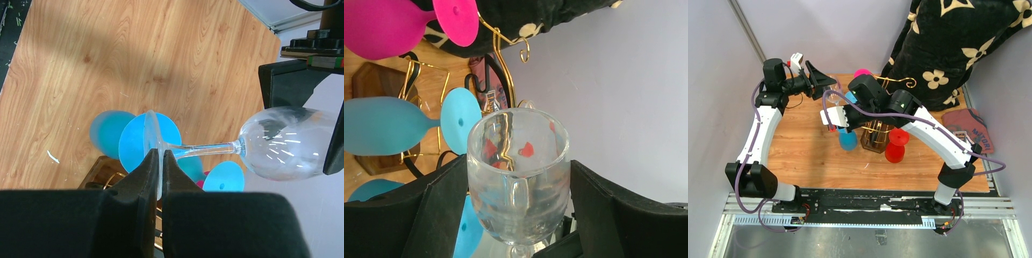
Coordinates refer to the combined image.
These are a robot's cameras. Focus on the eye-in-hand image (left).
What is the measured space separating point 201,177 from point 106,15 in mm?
381

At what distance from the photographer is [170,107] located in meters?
0.54

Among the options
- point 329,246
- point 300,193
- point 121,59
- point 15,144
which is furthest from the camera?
point 300,193

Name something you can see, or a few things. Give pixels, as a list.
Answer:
- wine glass (284, 143)

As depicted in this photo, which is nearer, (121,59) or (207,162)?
(121,59)

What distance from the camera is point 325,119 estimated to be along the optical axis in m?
0.18

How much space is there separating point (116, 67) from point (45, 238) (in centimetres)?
46.8

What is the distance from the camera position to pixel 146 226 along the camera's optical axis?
2.72 inches

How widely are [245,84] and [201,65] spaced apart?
187 millimetres

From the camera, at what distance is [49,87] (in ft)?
1.31

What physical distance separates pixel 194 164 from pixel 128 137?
0.541 ft

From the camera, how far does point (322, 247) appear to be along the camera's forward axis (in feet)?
1.69

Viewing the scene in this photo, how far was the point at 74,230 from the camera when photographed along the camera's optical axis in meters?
0.03

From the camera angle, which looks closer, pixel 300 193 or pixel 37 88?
pixel 37 88

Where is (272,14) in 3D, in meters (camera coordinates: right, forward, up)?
(0.357, 0.726, 0.396)

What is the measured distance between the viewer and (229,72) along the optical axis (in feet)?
2.09

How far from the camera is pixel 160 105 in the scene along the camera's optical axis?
0.53 meters

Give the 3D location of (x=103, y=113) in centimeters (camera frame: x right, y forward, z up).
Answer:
(-11.1, 34.6, 2.2)
